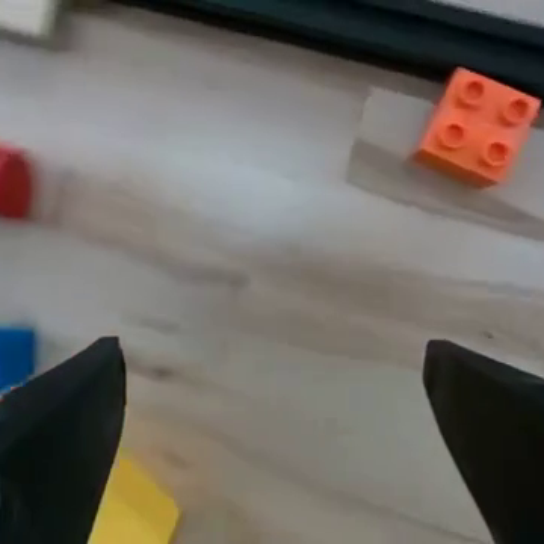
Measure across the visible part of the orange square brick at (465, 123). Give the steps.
Physical size ≈ 3.2 cm
Edges: (435, 110), (519, 147)
Size in pixels = √((519 - 435)² + (147 - 110)²) = 92 px
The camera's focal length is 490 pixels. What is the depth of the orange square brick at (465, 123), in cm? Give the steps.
Distance = focal length × physical size / size in pixels = 490 × 3.2 / 92 = 17.0 cm
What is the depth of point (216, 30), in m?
0.201
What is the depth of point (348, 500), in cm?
20.8
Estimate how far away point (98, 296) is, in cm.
21.5
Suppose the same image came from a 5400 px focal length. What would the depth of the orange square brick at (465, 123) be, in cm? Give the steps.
Distance = focal length × physical size / size in pixels = 5400 × 3.2 / 92 = 187.8 cm
